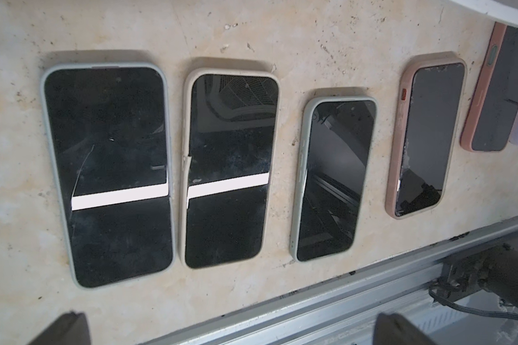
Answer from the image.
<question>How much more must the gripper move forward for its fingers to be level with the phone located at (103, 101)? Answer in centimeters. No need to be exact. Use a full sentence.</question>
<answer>The approach depth from the fingertips to the phone located at (103, 101) is about 12 cm.</answer>
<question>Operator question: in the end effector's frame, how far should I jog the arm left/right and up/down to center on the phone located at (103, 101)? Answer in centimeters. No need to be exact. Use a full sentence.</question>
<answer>The in-plane displacement from the gripper axis to the phone located at (103, 101) amounts to 7 cm to the left and 2 cm up.</answer>
